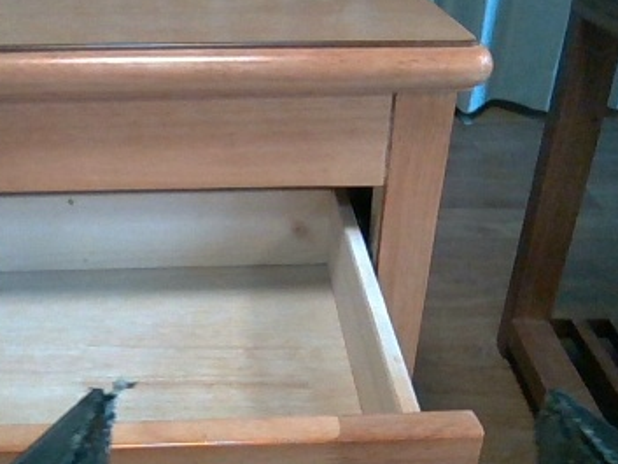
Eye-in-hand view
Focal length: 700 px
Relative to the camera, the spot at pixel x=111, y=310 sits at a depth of 49.7 centimetres.
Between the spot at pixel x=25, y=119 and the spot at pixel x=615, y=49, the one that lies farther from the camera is the spot at pixel x=615, y=49.
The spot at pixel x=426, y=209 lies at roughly 45.8 centimetres from the camera.
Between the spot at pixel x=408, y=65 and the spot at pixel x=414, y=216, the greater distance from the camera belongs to the spot at pixel x=414, y=216.
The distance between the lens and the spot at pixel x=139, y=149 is 41.2 centimetres.
